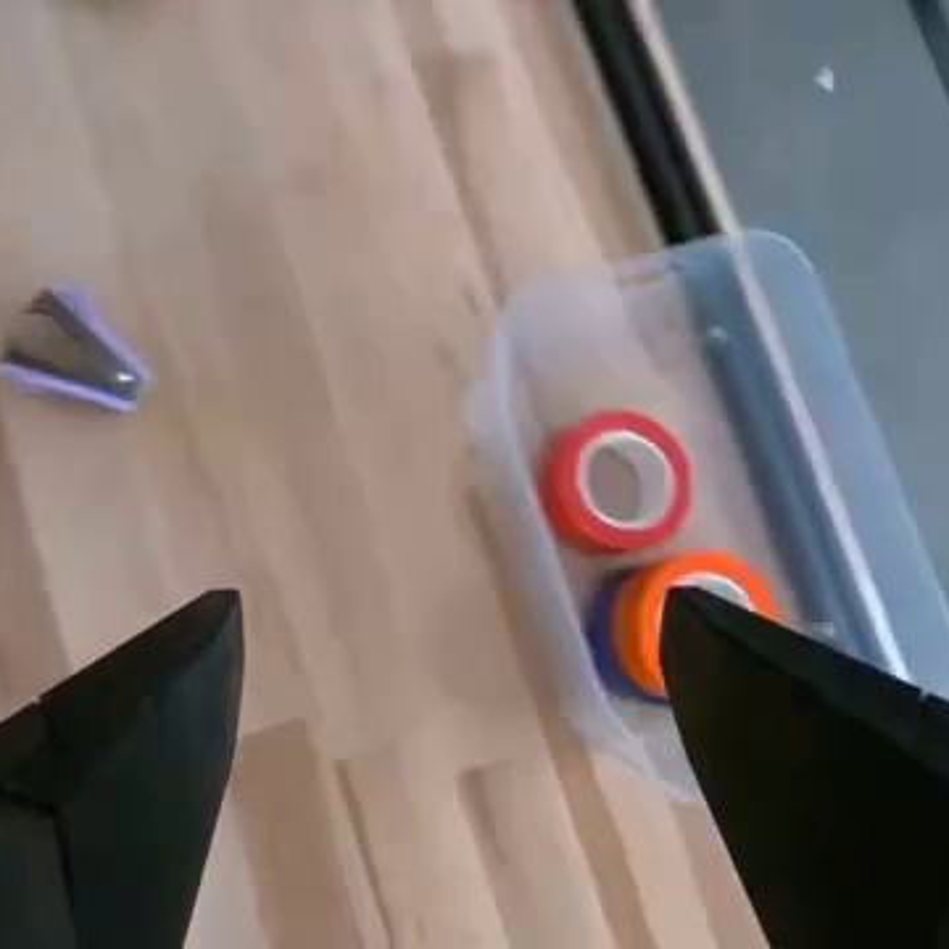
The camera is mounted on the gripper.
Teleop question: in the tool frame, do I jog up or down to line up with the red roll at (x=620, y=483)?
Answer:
down
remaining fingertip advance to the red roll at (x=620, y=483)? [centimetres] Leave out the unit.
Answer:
26.0
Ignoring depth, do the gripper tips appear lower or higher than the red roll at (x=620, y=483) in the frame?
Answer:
lower
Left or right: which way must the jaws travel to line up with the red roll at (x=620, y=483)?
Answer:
right
